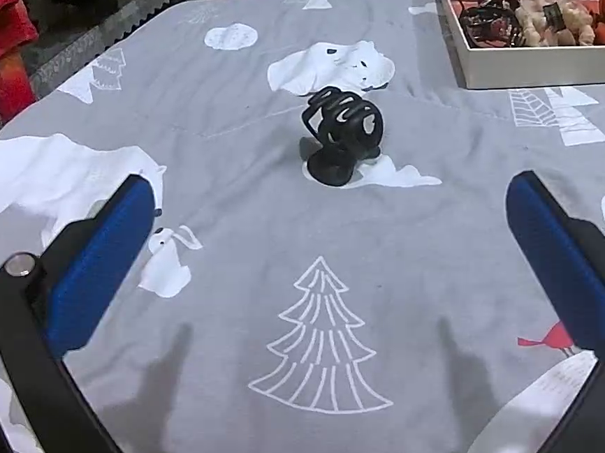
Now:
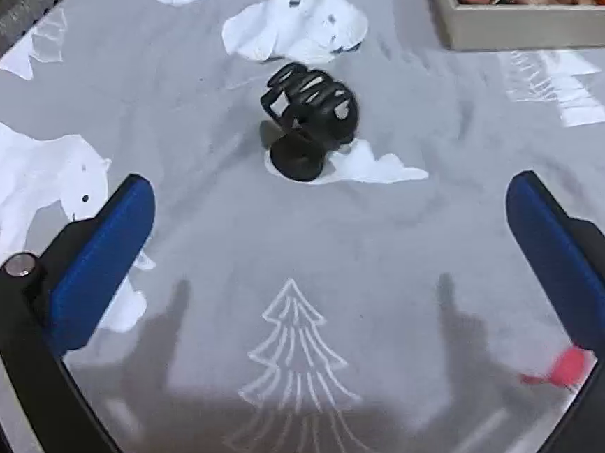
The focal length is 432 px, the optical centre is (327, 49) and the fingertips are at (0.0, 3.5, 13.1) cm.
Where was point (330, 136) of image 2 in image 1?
[359, 143]
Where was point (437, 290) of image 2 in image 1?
[445, 270]
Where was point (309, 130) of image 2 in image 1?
[341, 143]
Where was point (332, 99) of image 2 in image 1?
[360, 112]
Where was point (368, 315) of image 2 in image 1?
[385, 285]
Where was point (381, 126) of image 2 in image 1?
[403, 146]
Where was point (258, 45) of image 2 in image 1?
[299, 83]
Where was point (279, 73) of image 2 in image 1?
[317, 94]
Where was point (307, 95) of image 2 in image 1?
[339, 110]
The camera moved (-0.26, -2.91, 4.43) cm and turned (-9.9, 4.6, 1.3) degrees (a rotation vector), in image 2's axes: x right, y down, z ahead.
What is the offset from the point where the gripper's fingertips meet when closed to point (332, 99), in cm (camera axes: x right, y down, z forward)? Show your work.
Match in image 1: (360, 112)
Lens distortion: small
With the camera's turn undone = (360, 112) rotated by (9.9, -4.6, -1.3) degrees = (326, 36)
Disparity in y = 36 − 99 = -63 px
Pixels from centre = 36 − 49 = -13 px
Depth = (focal length × move down − pixels from centre × move ahead) / disparity = (432 × (-2.91) − (-13) × 4.43) / (-63) = (-1257.12 − (-57.59)) / (-63) = -1199.53 / (-63) = 19.0 cm
Right of the camera = (x − centre x) × depth / focal length = (332 − 327) × 19.0 / 432 = 0.2 cm
Down from the camera = (y − centre y) × depth / focal length = (99 − 49) × 19.0 / 432 = 2.2 cm
Offset = (right, down, depth) − fingertips = (0.2, 2.2, 19.0) − (0.0, 3.5, 13.1) = (0.2, -1.3, 5.9) cm
Would closing now pinch that exact spot? no
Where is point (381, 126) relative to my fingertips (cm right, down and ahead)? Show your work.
Match in image 1: (403, 146)
Lens distortion: small
With the camera's turn undone = (403, 146) rotated by (9.9, -4.6, -1.3) degrees = (368, 68)
Disparity in y = 68 − 126 = -58 px
Pixels from centre = 68 − 49 = 19 px
Depth = (focal length × move down − pixels from centre × move ahead) / disparity = (432 × (-2.91) − 19 × 4.43) / (-58) = (-1257.12 − 84.17) / (-58) = -1341.29 / (-58) = 23.1 cm
Right of the camera = (x − centre x) × depth / focal length = (381 − 327) × 23.1 / 432 = 2.9 cm
Down from the camera = (y − centre y) × depth / focal length = (126 − 49) × 23.1 / 432 = 4.1 cm
Offset = (right, down, depth) − fingertips = (2.9, 4.1, 23.1) − (0.0, 3.5, 13.1) = (2.9, 0.6, 10.0) cm
Would closing now pinch that exact spot? no
